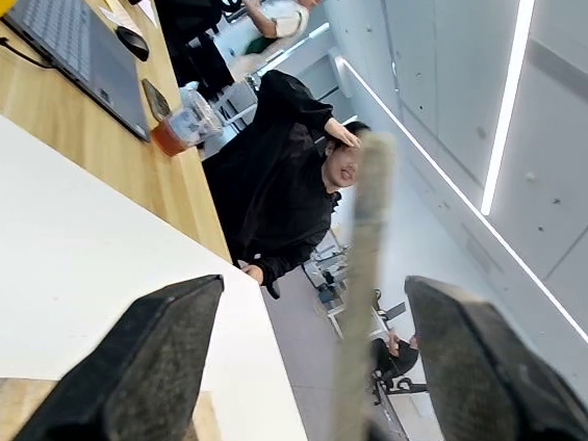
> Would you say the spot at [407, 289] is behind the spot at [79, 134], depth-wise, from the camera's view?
no
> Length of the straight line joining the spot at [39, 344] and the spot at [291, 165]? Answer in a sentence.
Going straight from the spot at [39, 344] to the spot at [291, 165] covers 0.949 metres.
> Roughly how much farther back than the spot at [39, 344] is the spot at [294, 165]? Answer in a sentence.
Relative to the spot at [39, 344], the spot at [294, 165] is further back by 0.891 metres.
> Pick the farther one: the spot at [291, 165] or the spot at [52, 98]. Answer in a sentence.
Looking at the spot at [291, 165] and the spot at [52, 98], the one further back is the spot at [291, 165].
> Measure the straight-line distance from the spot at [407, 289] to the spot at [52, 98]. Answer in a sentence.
The distance of the spot at [407, 289] from the spot at [52, 98] is about 0.522 metres.
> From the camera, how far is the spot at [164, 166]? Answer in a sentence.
Along the camera's viewing axis, the spot at [164, 166] is 0.633 metres out.
